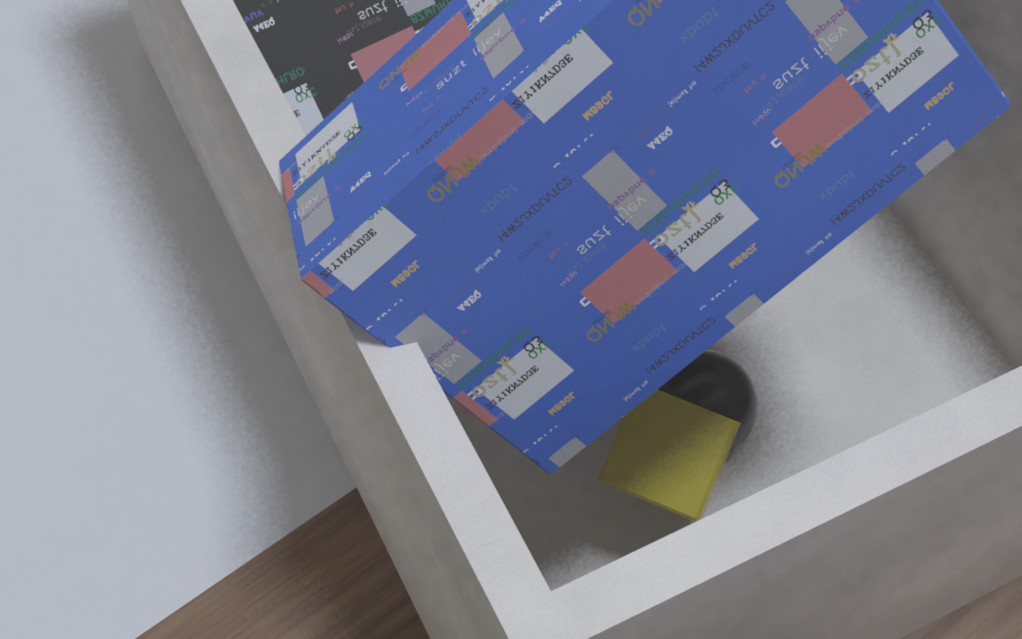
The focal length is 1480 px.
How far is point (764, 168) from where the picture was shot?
376 mm

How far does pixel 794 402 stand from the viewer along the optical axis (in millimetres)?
561

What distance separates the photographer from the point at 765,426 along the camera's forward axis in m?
0.56

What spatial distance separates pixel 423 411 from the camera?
0.37 meters

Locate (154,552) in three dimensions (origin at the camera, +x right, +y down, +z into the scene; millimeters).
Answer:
(-129, 84, 536)

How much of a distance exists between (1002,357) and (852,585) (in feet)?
0.61

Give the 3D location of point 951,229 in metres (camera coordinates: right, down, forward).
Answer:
(0.170, -0.035, 0.571)

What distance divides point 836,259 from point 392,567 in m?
0.22

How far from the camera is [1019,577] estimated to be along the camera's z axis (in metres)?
0.53

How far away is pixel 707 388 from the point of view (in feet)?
1.71

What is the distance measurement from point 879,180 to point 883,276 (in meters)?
0.21

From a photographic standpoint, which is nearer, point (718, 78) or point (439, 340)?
point (718, 78)

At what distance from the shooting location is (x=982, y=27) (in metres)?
0.50

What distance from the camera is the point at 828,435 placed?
55.4cm

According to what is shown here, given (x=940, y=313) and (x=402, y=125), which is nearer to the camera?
(x=402, y=125)

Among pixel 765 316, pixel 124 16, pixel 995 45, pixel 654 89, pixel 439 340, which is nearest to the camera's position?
pixel 654 89

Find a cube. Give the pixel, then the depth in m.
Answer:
(670, 454), 0.485 m

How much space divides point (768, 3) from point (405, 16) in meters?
0.16
